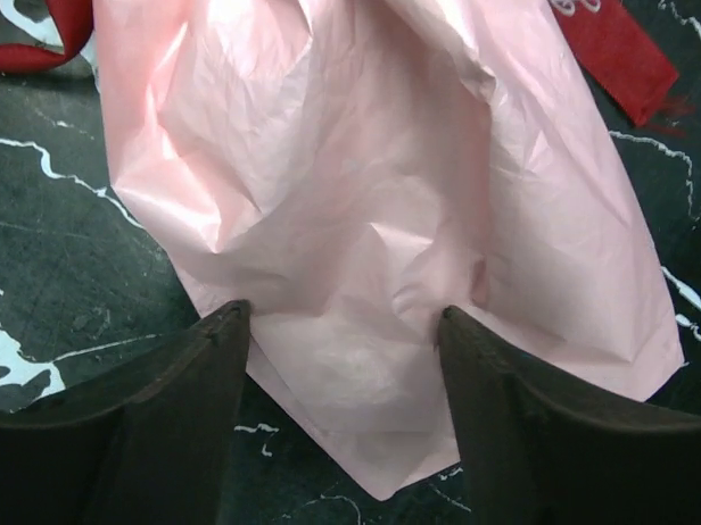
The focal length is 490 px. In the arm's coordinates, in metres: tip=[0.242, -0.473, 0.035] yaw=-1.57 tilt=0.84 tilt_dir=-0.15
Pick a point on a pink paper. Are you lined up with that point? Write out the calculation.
Pink paper: pixel (370, 175)
Going straight down, the gripper lands at: (341, 315)
Error right in the image: about 0.004 m
Error up in the image: about 0.039 m
Image right, in the arm's axes = (cos(yaw), sin(yaw)) = (cos(-1.57), sin(-1.57)) = (0.001, -1.000)
Image up, in the arm's axes = (-sin(yaw), cos(yaw)) = (1.000, 0.001)
Move = error right * image right + error up * image up = 0.004 * (0.001, -1.000) + 0.039 * (1.000, 0.001) = (0.039, -0.004) m
New position = tip + move = (0.242, -0.473) + (0.039, -0.004) = (0.281, -0.477) m
Length of the move = sqrt(0.039^2 + (-0.004)^2) = 0.039 m
Lined up (within 0.02 m)? 0.039 >= 0.02, so no
